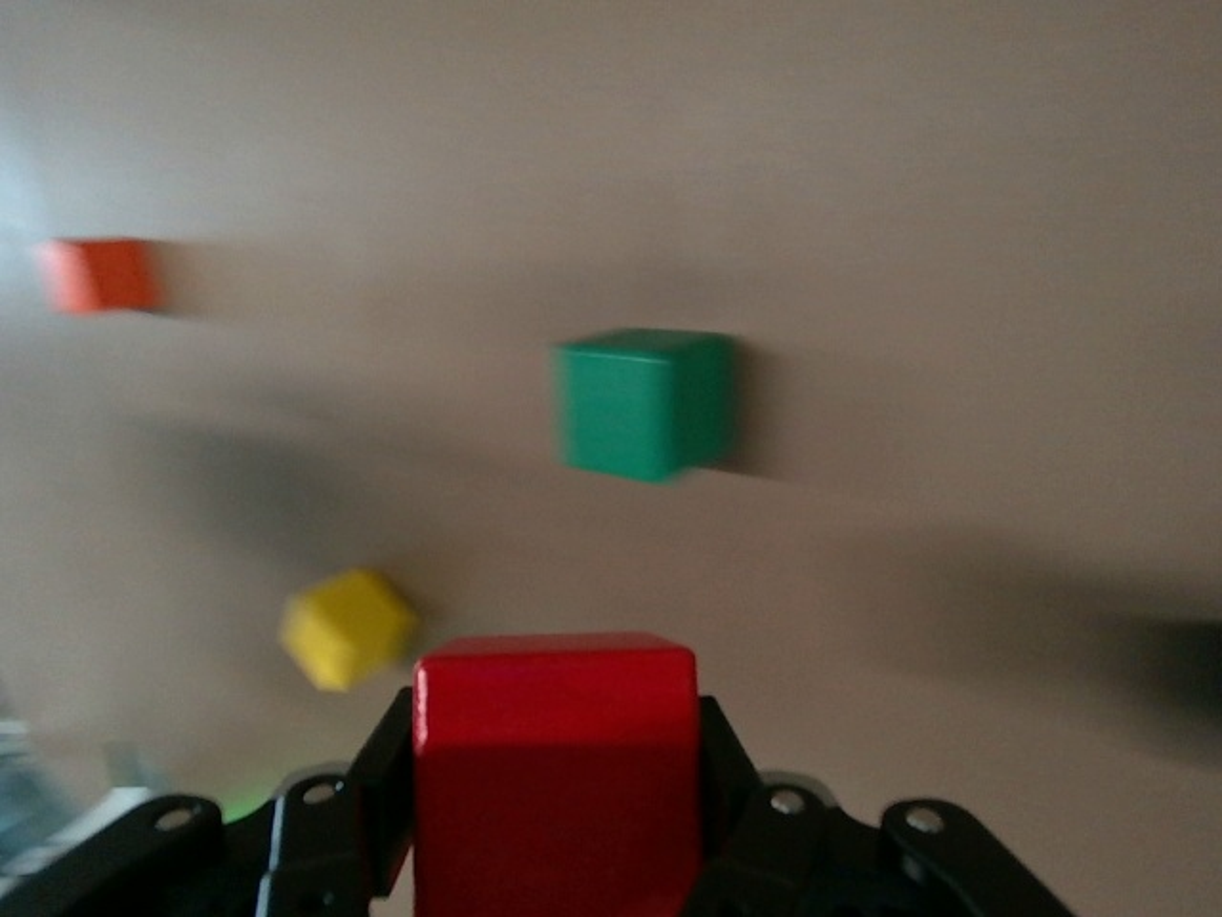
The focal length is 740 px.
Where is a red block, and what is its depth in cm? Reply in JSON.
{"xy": [558, 744], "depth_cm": 13.3}
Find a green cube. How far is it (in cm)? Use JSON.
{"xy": [646, 392], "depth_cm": 26.0}
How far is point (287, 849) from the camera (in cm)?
10.2
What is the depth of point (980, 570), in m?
0.259
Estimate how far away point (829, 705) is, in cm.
31.0
